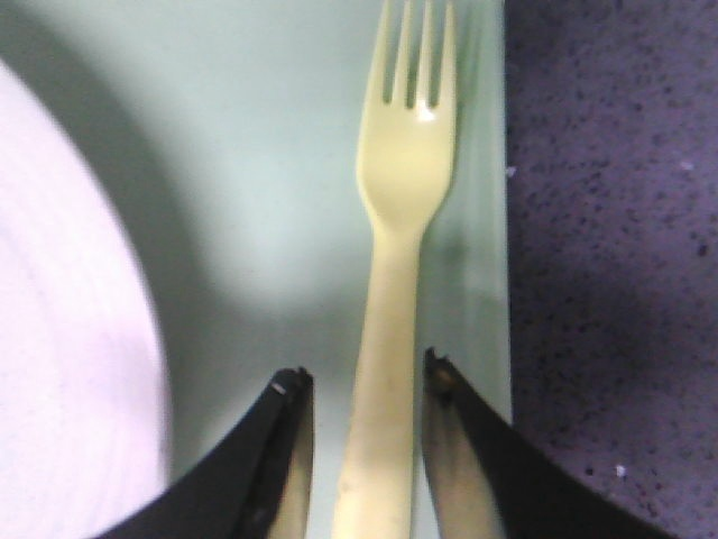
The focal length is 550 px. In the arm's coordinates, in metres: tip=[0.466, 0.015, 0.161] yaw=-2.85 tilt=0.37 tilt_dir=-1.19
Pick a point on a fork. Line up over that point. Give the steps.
Fork: pixel (405, 154)
Where the gripper would land: (372, 375)
Gap right in the image ≈ 0.010 m
Gap up in the image ≈ 0.059 m
Image right, in the arm's axes = (cos(yaw), sin(yaw)) = (cos(-2.85), sin(-2.85)) = (-0.958, -0.287)
Image up, in the arm's axes = (-sin(yaw), cos(yaw)) = (0.287, -0.958)
Move = gap right * image right + gap up * image up = 0.010 * (-0.958, -0.287) + 0.059 * (0.287, -0.958) = (0.007, -0.059) m
Target = tip + move = (0.466, 0.015) + (0.007, -0.059) = (0.473, -0.044) m
Distance to move = sqrt(0.007^2 + (-0.059)^2) = 0.059 m
Lined up already (within 0.02 m)? 0.059 >= 0.02, so no
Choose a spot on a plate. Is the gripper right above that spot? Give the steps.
Plate: pixel (83, 386)
Where the gripper would land: (372, 375)
Gap right in the image ≈ -0.081 m
Gap up in the image ≈ -0.002 m
Image right, in the arm's axes = (cos(yaw), sin(yaw)) = (cos(-2.85), sin(-2.85)) = (-0.958, -0.287)
Image up, in the arm's axes = (-sin(yaw), cos(yaw)) = (0.287, -0.958)
Move = gap right * image right + gap up * image up = -0.081 * (-0.958, -0.287) + (-0.002) * (0.287, -0.958) = (0.077, 0.025) m
Target = tip + move = (0.466, 0.015) + (0.077, 0.025) = (0.543, 0.040) m
Distance to move = sqrt(0.077^2 + 0.025^2) = 0.081 m
Lined up (within 0.02 m)? 0.081 >= 0.02, so no
